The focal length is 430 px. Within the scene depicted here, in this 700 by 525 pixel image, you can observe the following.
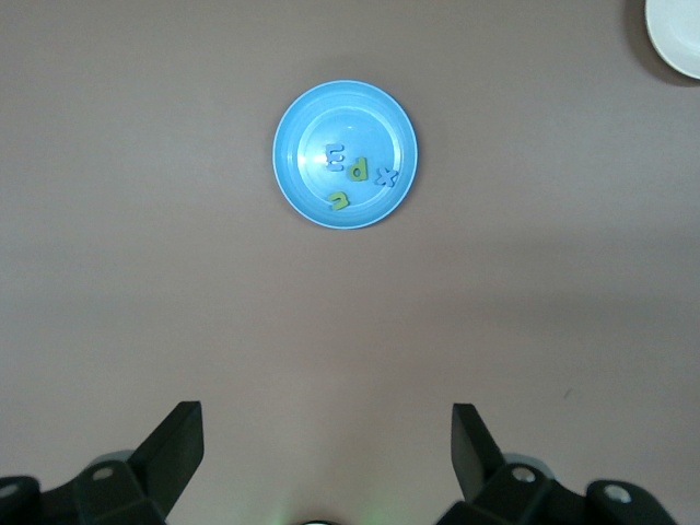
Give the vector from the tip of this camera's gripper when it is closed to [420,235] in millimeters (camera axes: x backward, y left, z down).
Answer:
(-452, -108, -108)

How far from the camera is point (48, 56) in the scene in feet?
1.984

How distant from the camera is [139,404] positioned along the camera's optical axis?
696 mm

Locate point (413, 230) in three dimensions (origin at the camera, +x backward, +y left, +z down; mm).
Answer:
(-615, -88, -54)

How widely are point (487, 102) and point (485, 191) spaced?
4.78 inches

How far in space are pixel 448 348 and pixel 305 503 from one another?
14.24 inches

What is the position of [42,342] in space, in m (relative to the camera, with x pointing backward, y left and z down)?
(-0.687, 0.510, 0.124)

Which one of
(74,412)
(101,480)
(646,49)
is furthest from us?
(74,412)

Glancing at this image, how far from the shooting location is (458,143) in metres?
0.590

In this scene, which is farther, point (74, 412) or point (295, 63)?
point (74, 412)

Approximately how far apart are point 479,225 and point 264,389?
0.418 metres

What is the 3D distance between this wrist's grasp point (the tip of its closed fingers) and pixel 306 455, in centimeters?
58.7

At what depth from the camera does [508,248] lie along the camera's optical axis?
61.1 cm

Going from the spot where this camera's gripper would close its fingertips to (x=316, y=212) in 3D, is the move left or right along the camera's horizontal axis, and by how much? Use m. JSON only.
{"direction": "left", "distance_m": 0.042}

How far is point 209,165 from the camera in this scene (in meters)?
0.618

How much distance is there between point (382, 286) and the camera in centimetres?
63.3

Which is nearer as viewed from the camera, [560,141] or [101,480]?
[101,480]

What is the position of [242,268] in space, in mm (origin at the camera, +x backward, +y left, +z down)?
(-643, 169, 2)

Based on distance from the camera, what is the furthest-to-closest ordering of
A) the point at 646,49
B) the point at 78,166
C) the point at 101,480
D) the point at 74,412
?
the point at 74,412 > the point at 78,166 > the point at 646,49 > the point at 101,480

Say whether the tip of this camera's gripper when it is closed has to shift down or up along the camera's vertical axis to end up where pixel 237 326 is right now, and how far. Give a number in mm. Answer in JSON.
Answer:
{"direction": "down", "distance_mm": 30}

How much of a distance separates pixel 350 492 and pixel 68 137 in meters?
0.709

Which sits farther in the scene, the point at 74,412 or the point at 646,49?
the point at 74,412

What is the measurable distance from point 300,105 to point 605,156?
426mm

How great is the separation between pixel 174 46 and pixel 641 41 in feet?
2.070

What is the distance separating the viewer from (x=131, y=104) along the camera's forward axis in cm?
60.9

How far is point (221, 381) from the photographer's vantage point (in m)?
0.679

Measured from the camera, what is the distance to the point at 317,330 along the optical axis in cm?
65.2
